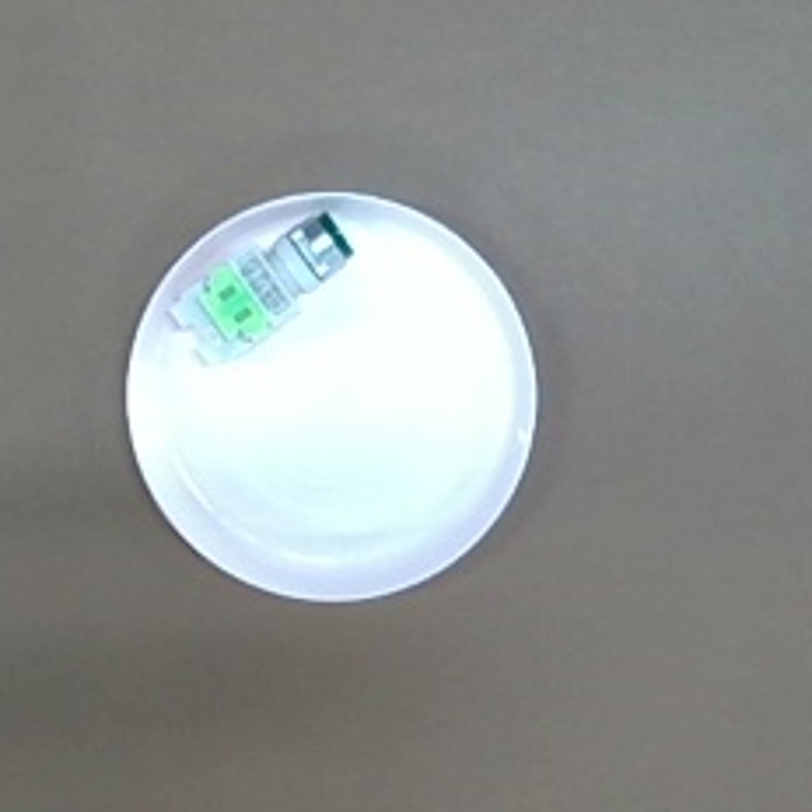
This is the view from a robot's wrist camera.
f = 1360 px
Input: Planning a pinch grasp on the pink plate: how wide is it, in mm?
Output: 185 millimetres.
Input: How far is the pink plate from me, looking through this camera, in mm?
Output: 627 millimetres.
